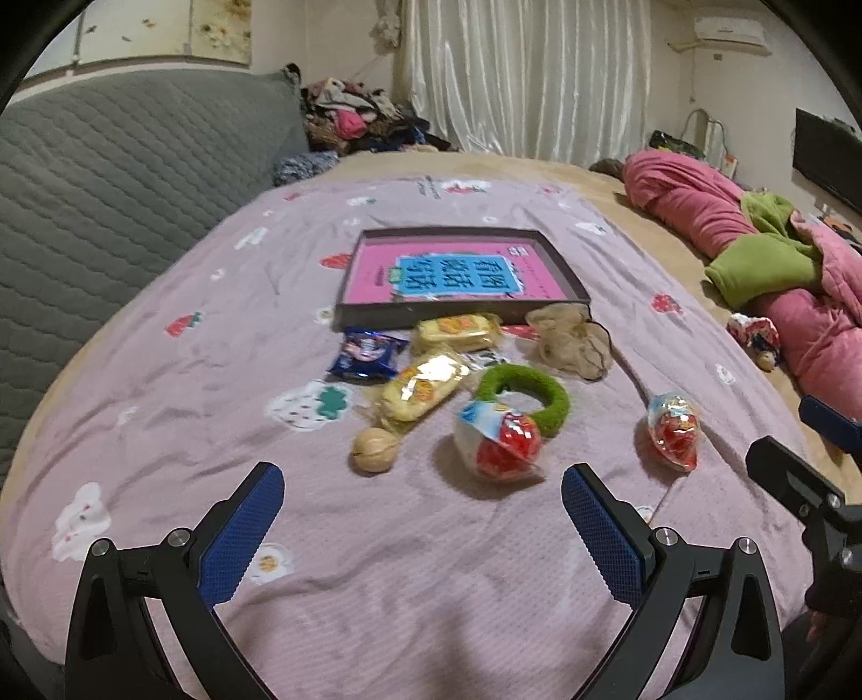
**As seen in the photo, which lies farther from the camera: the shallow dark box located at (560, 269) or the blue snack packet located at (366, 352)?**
The shallow dark box is further.

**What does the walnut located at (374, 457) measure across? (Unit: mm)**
Around 33 mm, I'd say.

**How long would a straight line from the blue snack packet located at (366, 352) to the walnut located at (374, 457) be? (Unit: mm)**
Best guess: 111 mm.

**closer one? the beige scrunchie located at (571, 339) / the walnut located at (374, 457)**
Closer: the walnut

